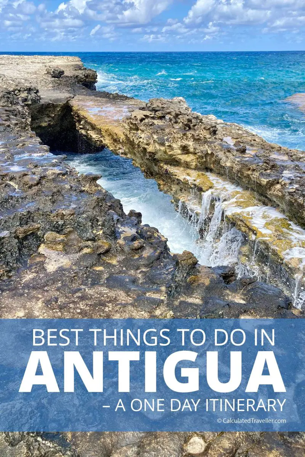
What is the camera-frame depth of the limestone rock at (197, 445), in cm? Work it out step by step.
Edge pixels: (185, 446), (206, 446)
True size parallel to the image plane: about 13.6 cm
Size in pixels = 206 - 185 = 21 px
Focal length: about 370 px
Distance from the camera = focal length * true size / size in pixels = 370 * 13.6 / 21 = 239.6 cm
